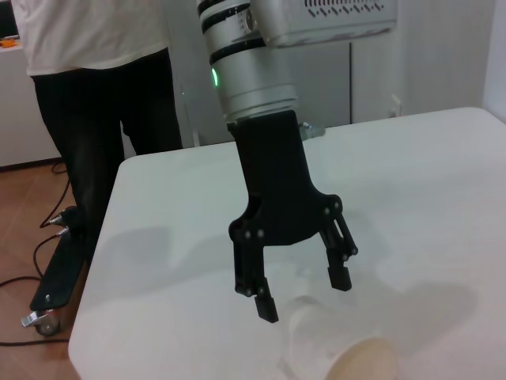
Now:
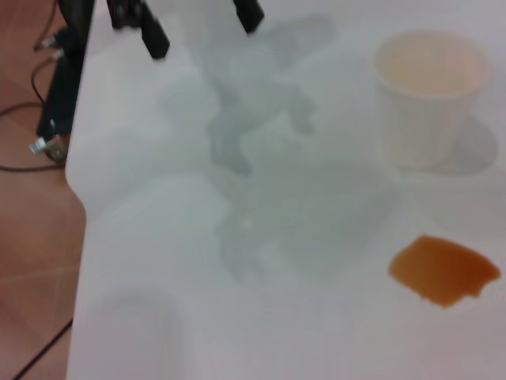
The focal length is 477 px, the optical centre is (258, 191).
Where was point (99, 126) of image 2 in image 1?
[104, 299]
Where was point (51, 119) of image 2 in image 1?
[47, 294]
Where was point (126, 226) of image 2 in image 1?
out of view
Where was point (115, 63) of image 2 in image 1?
[123, 243]
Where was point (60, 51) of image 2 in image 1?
[65, 229]
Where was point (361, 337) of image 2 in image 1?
out of view
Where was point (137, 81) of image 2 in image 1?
[141, 259]
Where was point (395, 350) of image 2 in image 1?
out of view
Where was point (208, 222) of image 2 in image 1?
out of view
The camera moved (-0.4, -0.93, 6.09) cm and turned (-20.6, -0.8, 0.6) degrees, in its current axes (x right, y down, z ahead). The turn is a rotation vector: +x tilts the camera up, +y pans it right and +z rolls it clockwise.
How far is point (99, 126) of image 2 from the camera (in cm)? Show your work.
Same point in image 1: (104, 299)
Lens distortion: small
Without the rotation = (104, 299) rotated by (20.6, 0.8, -0.6) degrees = (114, 127)
Shift in x = 114 − 99 = 15 px
Pixels from centre = 114 − 258 = -144 px
Depth = (focal length × move right − pixels from centre × move ahead) ÷ shift = (477 × (-0.4) − (-144) × 6.09) ÷ 15 = (-190.8 − (-876.96)) ÷ 15 = 686.16 ÷ 15 = 45.7 cm
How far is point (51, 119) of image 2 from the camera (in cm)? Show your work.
Same point in image 1: (47, 294)
Lens distortion: small
Without the rotation = (47, 294) rotated by (20.6, 0.8, -0.6) degrees = (58, 122)
Shift in x = 58 − 51 = 7 px, too small to triangulate
Depth ≈ 150.4 cm
